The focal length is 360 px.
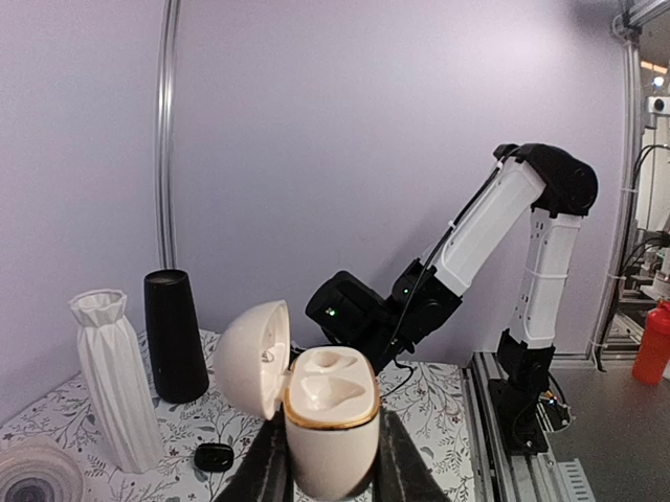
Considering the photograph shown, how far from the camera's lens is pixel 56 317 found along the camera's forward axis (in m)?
0.51

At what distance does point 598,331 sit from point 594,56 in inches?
22.84

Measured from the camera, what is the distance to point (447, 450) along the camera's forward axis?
436mm

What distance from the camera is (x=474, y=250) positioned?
39.4 centimetres

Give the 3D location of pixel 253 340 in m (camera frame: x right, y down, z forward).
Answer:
(-0.019, 0.023, 0.082)

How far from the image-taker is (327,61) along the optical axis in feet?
2.13

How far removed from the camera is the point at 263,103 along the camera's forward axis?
699 millimetres

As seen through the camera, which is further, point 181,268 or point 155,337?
point 181,268

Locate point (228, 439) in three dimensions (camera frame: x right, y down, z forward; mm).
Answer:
(-149, 281, 452)

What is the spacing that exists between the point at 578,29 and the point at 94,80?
3.173 feet

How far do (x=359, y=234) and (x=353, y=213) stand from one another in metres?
0.04

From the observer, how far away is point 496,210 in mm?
385

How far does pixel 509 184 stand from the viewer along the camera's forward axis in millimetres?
377

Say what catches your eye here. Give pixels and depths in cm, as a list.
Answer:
- charging case (330, 402): 7.9 cm

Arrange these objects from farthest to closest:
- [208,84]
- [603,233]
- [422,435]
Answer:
[208,84], [603,233], [422,435]

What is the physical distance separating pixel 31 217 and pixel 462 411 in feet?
2.58

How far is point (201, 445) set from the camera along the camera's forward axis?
41.1 centimetres

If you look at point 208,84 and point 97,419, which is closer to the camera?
point 97,419
